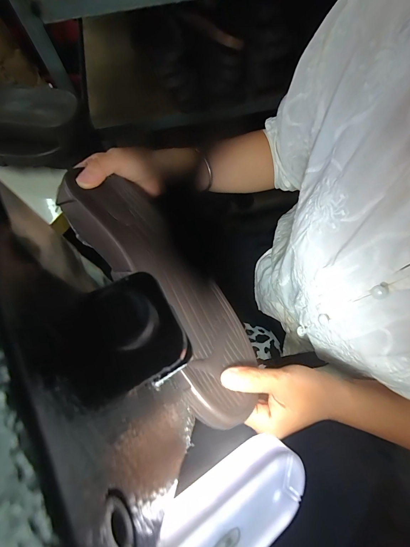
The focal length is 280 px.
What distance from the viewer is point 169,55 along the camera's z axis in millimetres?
573

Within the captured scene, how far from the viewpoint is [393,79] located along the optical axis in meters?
0.196

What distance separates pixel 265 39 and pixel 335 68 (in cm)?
46.9

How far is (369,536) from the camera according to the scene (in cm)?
86.7

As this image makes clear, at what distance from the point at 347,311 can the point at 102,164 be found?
28.4cm

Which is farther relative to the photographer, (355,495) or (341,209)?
(355,495)

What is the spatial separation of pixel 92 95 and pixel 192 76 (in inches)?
11.59

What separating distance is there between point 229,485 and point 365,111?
262 millimetres

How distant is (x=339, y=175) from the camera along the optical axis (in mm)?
239

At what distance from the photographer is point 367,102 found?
0.701ft

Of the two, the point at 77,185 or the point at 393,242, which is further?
the point at 77,185

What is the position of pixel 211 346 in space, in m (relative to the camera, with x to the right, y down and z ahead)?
(0.006, 0.069, 0.260)

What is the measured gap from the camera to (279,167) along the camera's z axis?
0.399m

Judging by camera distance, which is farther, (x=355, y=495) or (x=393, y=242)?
(x=355, y=495)

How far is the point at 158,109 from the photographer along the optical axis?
0.634 metres

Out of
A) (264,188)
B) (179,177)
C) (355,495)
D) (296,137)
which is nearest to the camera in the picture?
(296,137)

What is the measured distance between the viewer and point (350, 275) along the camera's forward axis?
0.811ft

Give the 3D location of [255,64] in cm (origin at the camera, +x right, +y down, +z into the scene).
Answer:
(11.2, -46.3, 60.9)

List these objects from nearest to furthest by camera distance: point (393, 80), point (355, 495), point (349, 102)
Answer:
point (393, 80) < point (349, 102) < point (355, 495)

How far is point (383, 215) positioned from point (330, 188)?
51 millimetres

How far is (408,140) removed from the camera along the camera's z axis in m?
0.195

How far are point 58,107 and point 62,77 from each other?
17.8 centimetres

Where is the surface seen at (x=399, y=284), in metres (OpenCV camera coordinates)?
(0.160, 0.009, 0.227)
